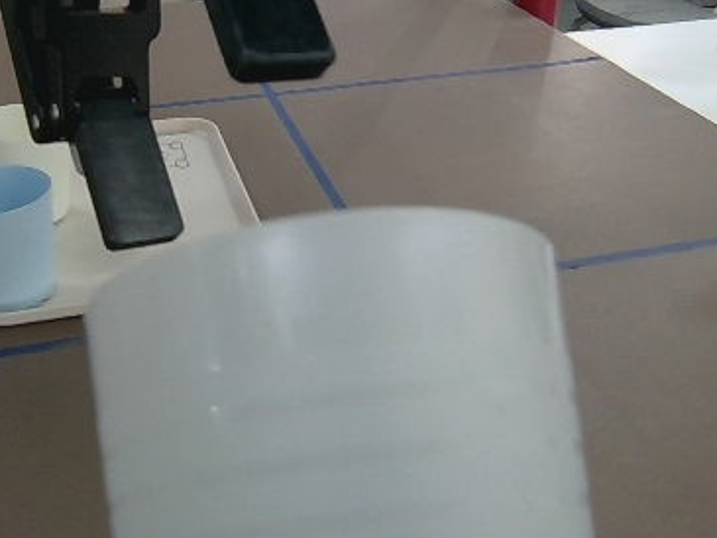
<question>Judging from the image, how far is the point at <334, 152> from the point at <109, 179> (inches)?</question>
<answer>22.3</answer>
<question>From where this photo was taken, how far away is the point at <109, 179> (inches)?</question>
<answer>11.5</answer>
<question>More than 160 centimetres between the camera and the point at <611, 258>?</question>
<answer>no</answer>
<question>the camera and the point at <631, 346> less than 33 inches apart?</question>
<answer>yes</answer>
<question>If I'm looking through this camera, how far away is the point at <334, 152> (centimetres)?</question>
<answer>84.7</answer>
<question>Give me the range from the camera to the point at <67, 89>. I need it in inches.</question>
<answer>11.2</answer>
